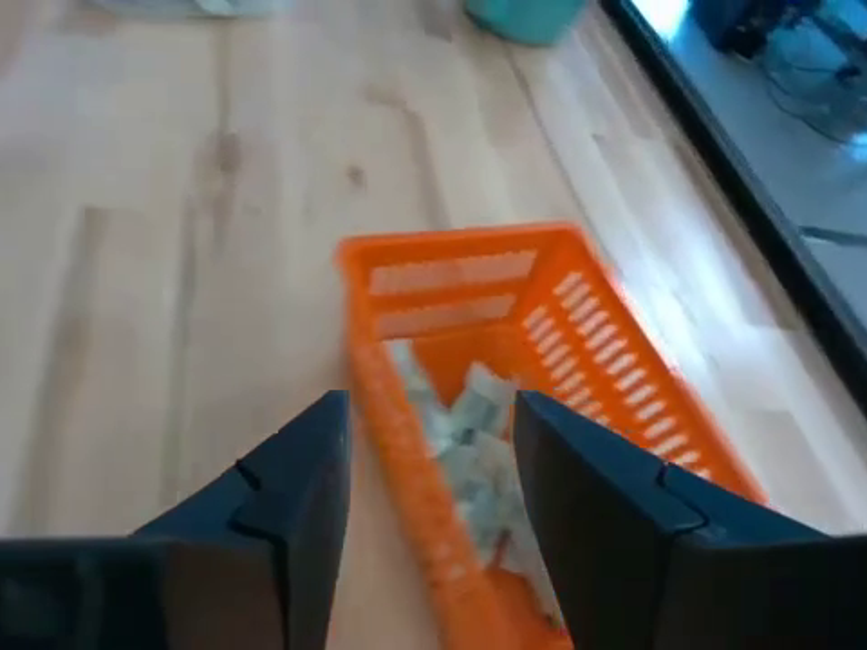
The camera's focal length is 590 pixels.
Find the left/right offset of the basket located at (x=539, y=360) relative to the tips of the gripper. [inches] Tell me briefly.
Answer: 2.2 inches right or so.
